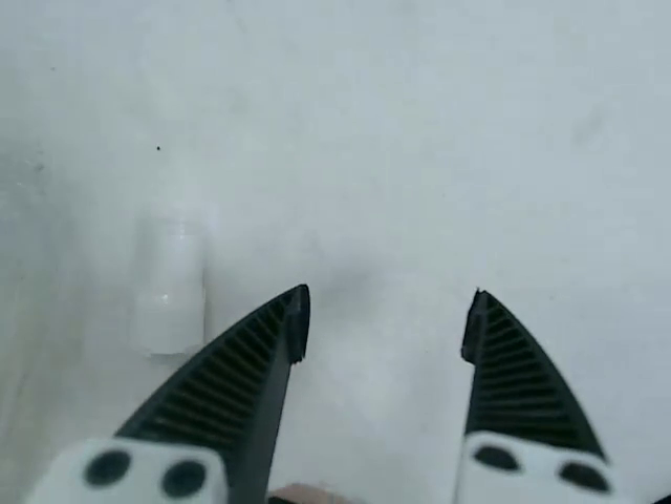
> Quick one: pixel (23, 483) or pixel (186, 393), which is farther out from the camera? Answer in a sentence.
The farther one is pixel (23, 483).
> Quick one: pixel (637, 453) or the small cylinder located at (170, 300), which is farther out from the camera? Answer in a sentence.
The farther one is pixel (637, 453).
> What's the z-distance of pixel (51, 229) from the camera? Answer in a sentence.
I'd estimate 17.9 cm.
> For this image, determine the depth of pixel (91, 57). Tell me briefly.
Approximately 17.1 cm.
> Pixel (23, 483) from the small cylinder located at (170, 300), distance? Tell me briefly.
Best guess: 9.3 cm.
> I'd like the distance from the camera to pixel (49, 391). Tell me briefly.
18.8 cm, roughly.
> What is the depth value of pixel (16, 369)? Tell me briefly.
Approximately 18.2 cm.
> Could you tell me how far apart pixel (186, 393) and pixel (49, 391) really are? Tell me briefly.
Estimated: 13.2 cm.
